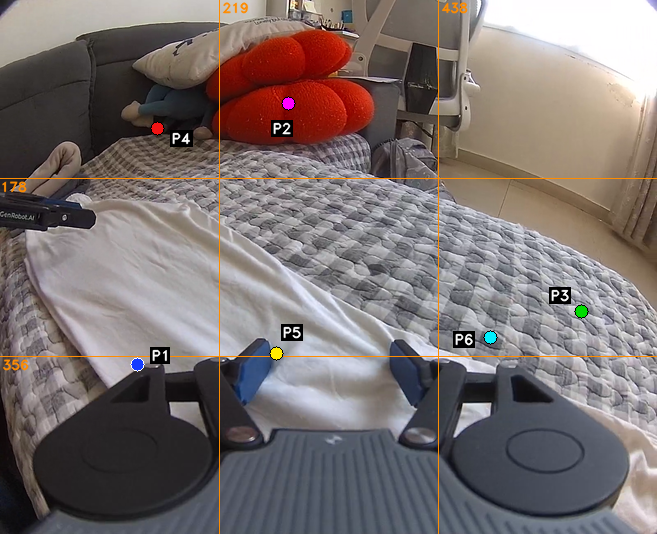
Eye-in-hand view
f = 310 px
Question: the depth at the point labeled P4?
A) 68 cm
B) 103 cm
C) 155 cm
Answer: A

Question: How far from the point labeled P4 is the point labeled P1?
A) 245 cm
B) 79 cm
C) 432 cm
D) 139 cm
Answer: B

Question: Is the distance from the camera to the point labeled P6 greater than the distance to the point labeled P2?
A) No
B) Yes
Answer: A

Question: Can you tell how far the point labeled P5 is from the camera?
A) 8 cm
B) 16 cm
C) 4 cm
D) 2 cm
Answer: B

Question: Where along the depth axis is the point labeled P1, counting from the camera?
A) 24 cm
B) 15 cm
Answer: B

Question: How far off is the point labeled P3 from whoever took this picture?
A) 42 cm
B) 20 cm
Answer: B

